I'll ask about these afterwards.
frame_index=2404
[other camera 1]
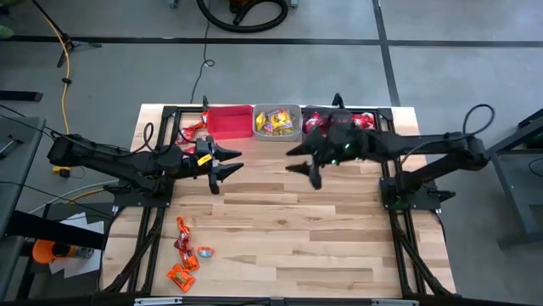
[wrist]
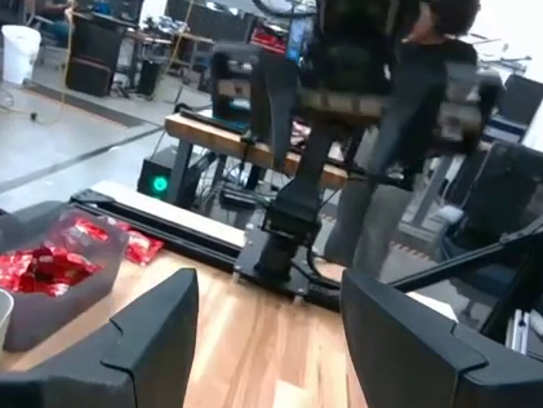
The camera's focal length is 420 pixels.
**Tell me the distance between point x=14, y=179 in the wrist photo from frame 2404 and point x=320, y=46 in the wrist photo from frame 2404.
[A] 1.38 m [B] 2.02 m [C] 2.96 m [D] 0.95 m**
[C] 2.96 m

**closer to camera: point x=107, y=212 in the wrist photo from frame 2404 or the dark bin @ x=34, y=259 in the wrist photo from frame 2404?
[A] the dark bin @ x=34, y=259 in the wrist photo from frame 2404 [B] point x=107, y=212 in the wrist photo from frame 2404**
[A] the dark bin @ x=34, y=259 in the wrist photo from frame 2404

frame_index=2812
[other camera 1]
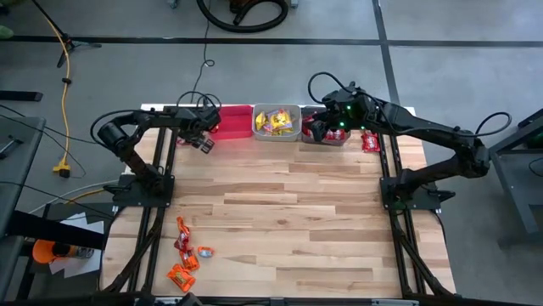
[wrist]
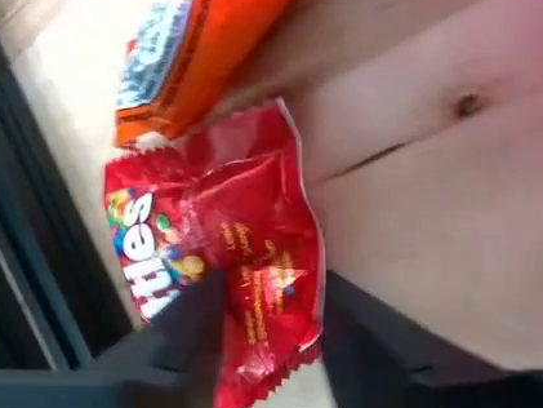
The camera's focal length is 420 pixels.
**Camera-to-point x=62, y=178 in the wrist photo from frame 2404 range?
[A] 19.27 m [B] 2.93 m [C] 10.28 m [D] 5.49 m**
[B] 2.93 m

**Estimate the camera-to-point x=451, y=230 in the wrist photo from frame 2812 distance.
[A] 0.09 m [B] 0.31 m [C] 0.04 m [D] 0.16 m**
[A] 0.09 m

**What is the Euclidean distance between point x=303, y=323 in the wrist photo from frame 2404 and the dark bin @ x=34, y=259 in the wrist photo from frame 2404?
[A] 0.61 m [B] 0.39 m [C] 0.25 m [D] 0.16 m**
[B] 0.39 m

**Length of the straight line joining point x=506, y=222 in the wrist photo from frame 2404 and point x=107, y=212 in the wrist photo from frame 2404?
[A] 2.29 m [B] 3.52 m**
[A] 2.29 m

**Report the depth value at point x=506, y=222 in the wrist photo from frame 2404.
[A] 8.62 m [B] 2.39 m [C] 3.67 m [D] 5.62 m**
[B] 2.39 m

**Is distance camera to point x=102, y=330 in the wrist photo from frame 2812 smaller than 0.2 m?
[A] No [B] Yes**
[B] Yes

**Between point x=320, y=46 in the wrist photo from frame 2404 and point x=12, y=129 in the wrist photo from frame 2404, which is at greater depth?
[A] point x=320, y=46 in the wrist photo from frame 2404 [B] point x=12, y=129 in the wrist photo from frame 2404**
[B] point x=12, y=129 in the wrist photo from frame 2404

